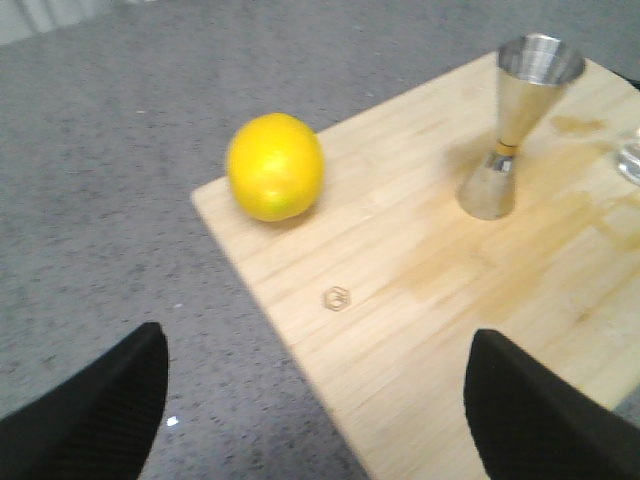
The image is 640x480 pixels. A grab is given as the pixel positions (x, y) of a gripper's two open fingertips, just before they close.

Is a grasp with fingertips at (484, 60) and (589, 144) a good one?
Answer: Yes

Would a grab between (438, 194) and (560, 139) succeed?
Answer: No

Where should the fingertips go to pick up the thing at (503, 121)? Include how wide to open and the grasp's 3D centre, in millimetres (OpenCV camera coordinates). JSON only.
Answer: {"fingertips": [[466, 87], [588, 118]], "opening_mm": 70, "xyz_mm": [120, -69, 291]}

